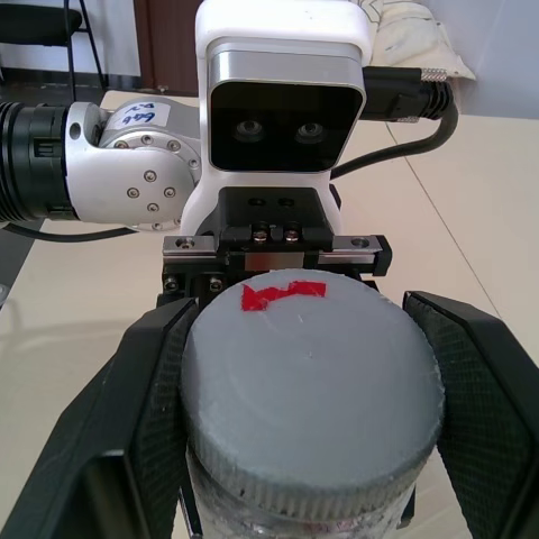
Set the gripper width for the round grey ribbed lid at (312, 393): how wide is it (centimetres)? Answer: To grasp the round grey ribbed lid at (312, 393), the gripper must open about 4.5 centimetres.
